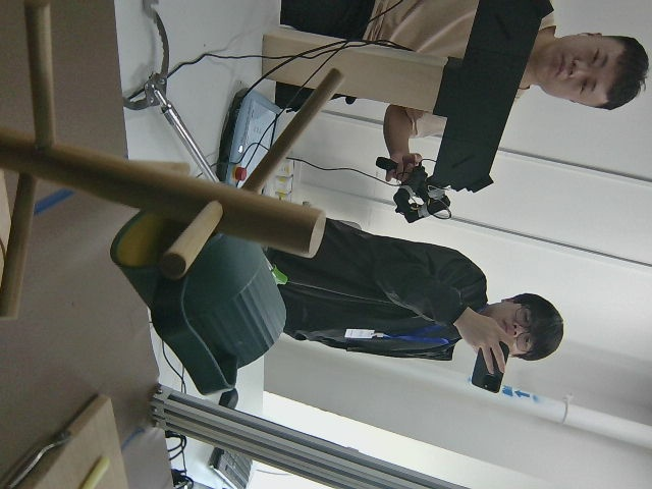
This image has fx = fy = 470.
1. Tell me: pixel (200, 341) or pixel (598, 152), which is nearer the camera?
pixel (200, 341)
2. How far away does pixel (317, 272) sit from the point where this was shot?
approximately 1.38 m
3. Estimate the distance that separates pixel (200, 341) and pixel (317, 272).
approximately 1.14 m
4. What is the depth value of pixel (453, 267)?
approximately 1.33 m
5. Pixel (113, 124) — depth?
approximately 0.49 m
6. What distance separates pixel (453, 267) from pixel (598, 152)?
approximately 1.30 m
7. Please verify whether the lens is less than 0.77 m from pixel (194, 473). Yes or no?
no
